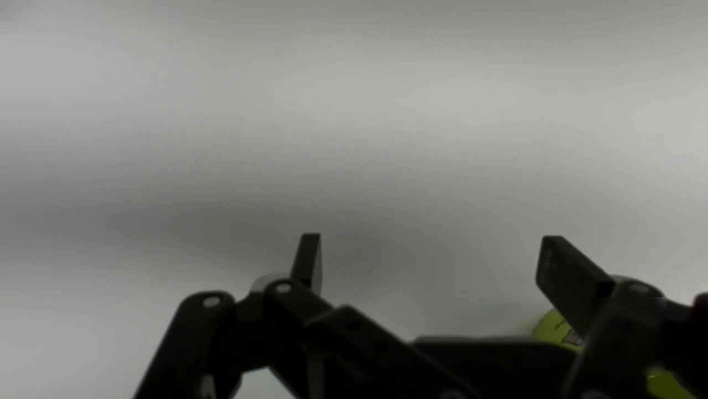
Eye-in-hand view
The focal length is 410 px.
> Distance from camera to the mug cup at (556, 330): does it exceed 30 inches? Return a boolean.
false
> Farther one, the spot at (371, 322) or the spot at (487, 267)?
the spot at (487, 267)
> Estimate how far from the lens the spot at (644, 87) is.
about 11.7 inches
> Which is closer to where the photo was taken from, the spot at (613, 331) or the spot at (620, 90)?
the spot at (613, 331)
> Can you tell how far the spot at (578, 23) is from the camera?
about 11.4 inches
